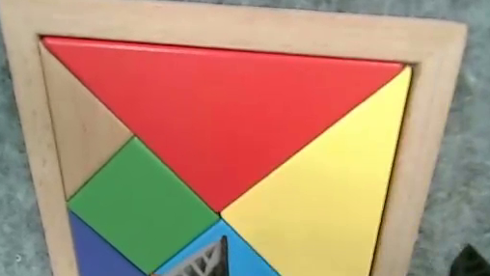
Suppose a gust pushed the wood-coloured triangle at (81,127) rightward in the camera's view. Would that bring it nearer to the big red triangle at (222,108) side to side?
yes
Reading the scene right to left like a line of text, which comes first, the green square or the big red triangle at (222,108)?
the big red triangle
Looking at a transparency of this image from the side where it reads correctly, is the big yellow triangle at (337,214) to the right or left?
right
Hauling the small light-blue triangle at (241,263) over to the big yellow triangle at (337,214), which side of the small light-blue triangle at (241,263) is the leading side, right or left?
right
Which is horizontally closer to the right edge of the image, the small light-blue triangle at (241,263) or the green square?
the small light-blue triangle
